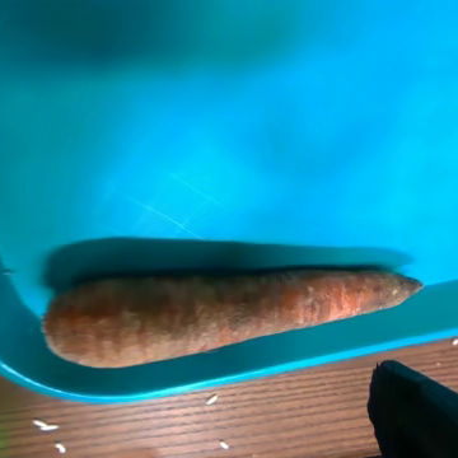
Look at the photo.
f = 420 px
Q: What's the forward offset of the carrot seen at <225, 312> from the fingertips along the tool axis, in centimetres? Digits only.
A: 3.1
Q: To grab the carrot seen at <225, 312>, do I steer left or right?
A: right
